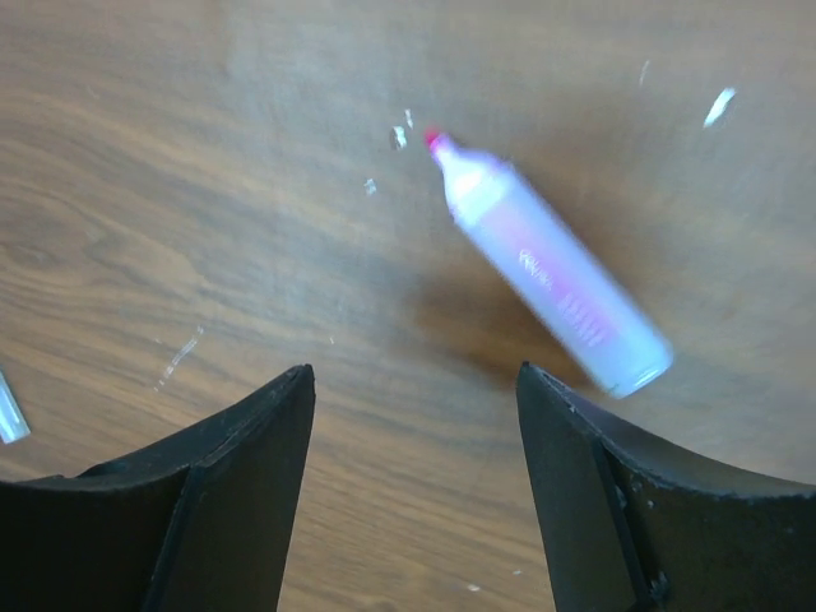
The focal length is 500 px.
What forward advance puts the fingertips level with the pink marker at (497, 209)? Reply in plain English.

Close to 4.1 centimeters.

How far left or right of the fingertips is the pink marker at (497, 209)? Reply in plain English.

I'd say 2.6 centimeters right.

